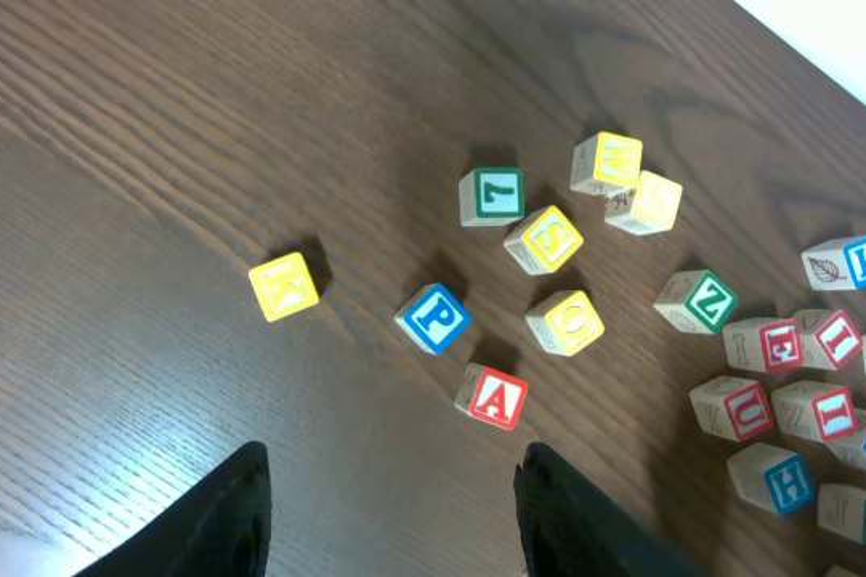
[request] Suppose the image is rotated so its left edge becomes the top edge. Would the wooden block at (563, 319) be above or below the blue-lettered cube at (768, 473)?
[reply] Above
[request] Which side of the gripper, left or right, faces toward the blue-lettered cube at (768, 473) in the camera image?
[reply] Right
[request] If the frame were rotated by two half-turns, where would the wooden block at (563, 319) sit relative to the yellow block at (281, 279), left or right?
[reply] Right
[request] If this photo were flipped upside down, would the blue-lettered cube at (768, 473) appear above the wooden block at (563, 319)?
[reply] Yes
